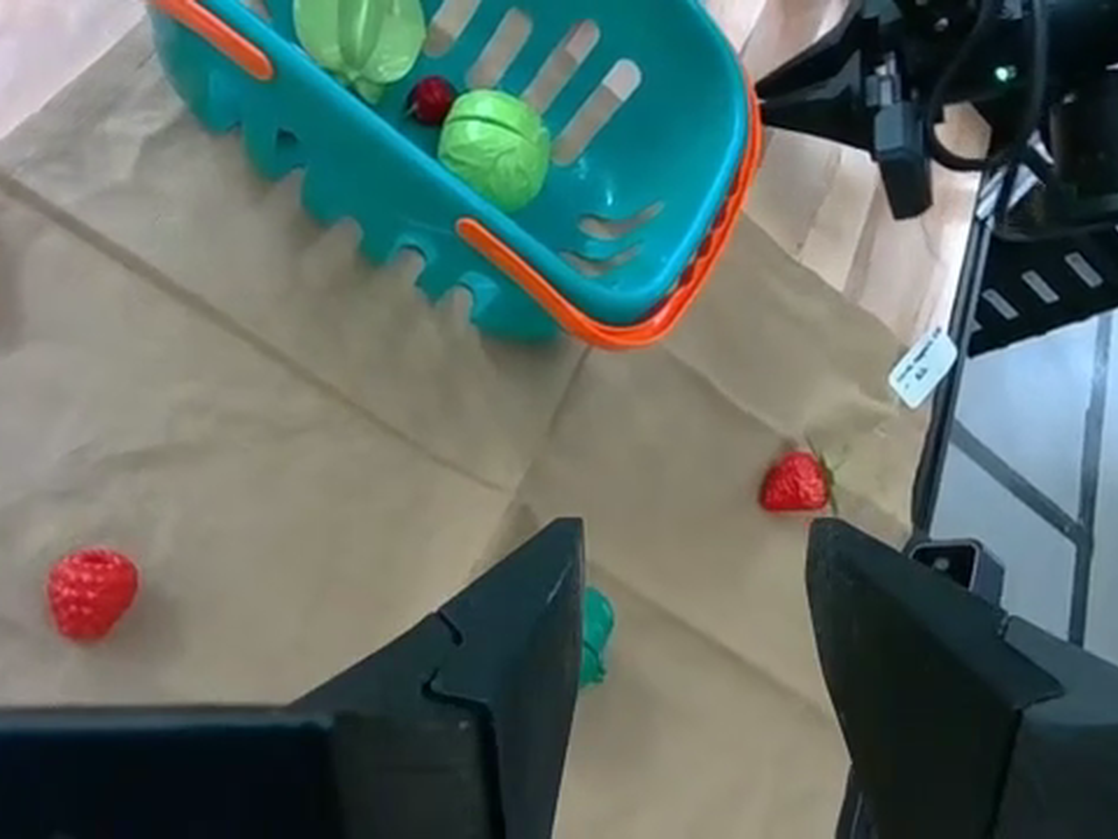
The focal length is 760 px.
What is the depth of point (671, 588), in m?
0.356
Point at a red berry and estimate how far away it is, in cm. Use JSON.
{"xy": [432, 96], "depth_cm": 33.9}
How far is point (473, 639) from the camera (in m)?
0.069
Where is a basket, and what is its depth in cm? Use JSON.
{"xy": [597, 287], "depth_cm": 26.0}
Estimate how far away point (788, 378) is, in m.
0.432
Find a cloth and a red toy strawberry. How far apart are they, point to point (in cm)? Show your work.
Cloth: pixel (208, 404), depth ≈ 27.2 cm
Red toy strawberry: pixel (94, 574), depth ≈ 23.0 cm
Gap across the image ≈ 5.5 cm
Depth gap = 27.2 - 23.0 = 4.2 cm
Straight-line distance = sqrt(gap across the image^2 + depth gap^2) = sqrt(5.5^2 + 4.2^2) = 6.9 cm
